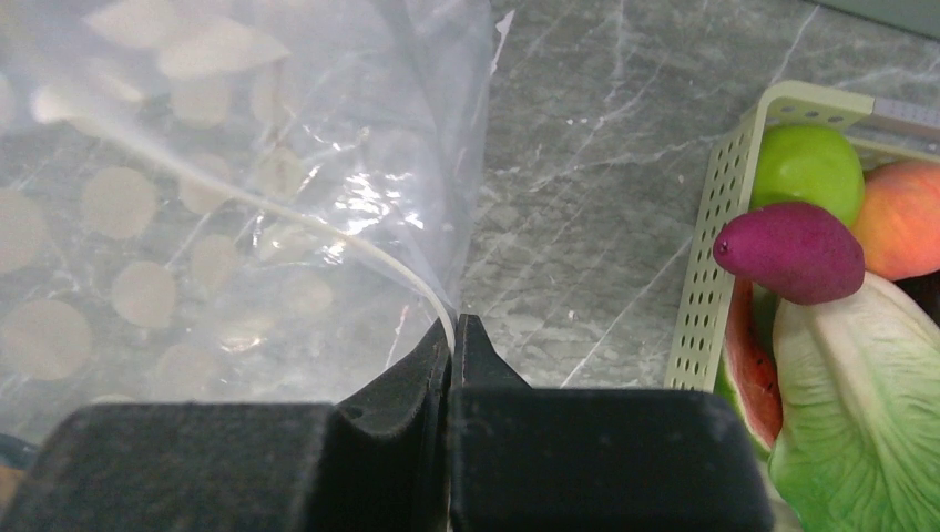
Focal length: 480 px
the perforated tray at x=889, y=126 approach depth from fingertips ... 0.16 meters.
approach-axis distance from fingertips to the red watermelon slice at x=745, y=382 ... 0.06 meters.
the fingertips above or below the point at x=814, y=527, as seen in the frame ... Above.
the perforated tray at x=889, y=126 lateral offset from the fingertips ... Right: 0.25 meters.
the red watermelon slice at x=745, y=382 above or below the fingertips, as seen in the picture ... Below.
